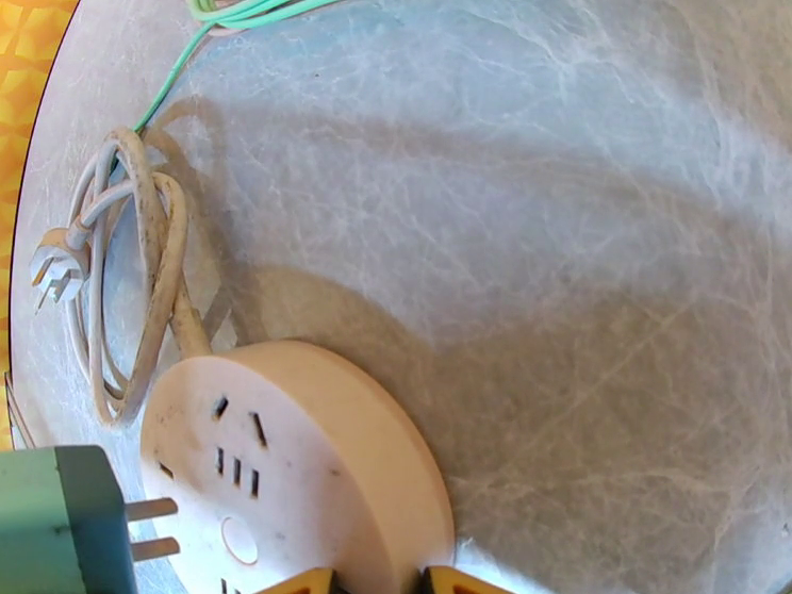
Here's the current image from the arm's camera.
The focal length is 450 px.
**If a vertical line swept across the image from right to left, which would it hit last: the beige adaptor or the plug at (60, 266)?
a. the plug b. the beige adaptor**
a

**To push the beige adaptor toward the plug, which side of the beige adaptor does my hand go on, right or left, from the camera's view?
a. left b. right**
b

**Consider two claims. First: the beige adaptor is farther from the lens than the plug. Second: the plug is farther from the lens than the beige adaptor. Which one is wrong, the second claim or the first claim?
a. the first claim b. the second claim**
a

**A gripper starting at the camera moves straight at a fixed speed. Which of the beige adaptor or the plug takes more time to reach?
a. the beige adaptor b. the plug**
b

